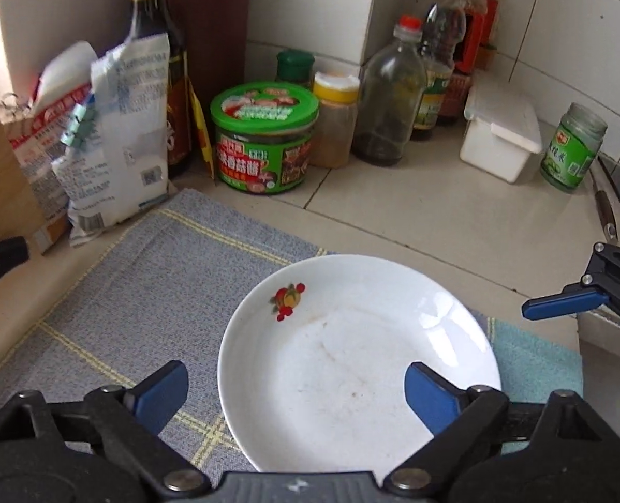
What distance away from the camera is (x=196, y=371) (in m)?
0.233

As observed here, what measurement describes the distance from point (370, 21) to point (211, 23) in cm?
16.1

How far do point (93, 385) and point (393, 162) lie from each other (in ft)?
1.227

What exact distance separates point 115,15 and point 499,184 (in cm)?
49.2

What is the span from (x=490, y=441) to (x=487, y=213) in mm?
374

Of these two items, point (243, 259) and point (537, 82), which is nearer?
point (243, 259)

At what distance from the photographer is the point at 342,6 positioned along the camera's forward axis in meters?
0.346

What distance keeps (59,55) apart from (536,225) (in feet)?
1.758

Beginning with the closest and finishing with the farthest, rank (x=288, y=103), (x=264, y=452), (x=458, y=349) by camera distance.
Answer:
1. (x=264, y=452)
2. (x=458, y=349)
3. (x=288, y=103)

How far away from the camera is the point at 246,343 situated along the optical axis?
0.761 feet

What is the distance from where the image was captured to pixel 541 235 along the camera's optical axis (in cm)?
39.2

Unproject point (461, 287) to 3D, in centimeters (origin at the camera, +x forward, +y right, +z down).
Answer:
(31.7, 13.3, 3.0)

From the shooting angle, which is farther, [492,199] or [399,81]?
[492,199]

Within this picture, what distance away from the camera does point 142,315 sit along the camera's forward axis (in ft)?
0.837

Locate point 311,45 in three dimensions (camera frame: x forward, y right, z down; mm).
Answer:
(387, 4, -231)

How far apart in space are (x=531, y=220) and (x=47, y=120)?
1.699 ft

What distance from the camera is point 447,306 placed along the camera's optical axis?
259 mm

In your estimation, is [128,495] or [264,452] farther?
[264,452]

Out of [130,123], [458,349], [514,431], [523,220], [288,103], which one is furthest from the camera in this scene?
[523,220]

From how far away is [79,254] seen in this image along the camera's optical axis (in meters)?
0.288

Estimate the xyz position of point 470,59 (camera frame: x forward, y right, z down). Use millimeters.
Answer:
(456, 223, -269)

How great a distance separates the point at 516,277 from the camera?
336mm

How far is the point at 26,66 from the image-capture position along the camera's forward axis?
0.810ft
